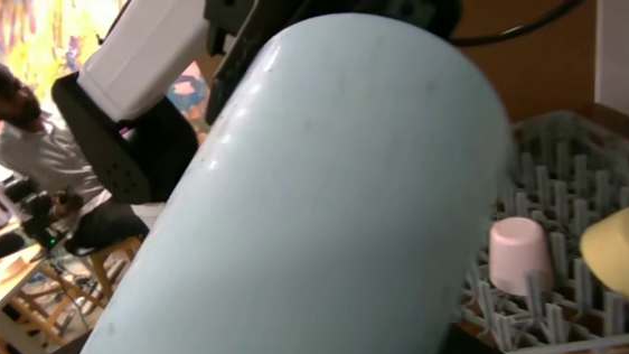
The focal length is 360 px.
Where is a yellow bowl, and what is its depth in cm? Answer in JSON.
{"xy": [612, 252], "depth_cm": 37.8}
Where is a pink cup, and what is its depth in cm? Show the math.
Position in the image: (516, 252)
Edges: (521, 217), (521, 296)
Size in the image = 296 − 217 = 79 px
Real size ≈ 10.3 cm
Depth = focal length × real size / size in the image = 360 × 10.3 / 79 = 46.9 cm
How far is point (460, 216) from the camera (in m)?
0.073
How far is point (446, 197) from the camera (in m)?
0.070
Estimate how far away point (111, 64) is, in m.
0.293
